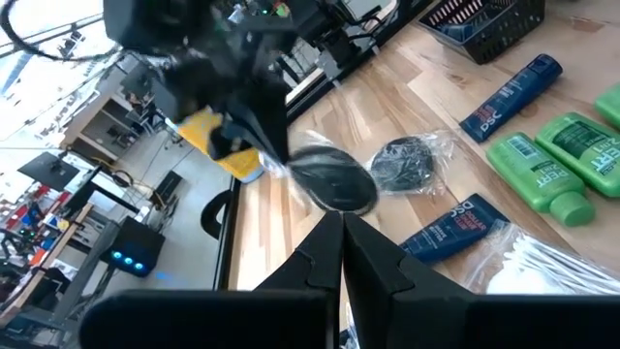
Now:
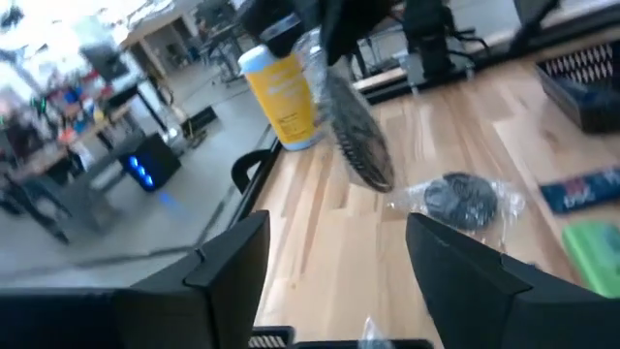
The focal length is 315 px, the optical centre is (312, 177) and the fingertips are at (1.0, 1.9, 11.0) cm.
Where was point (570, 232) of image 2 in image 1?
[491, 152]
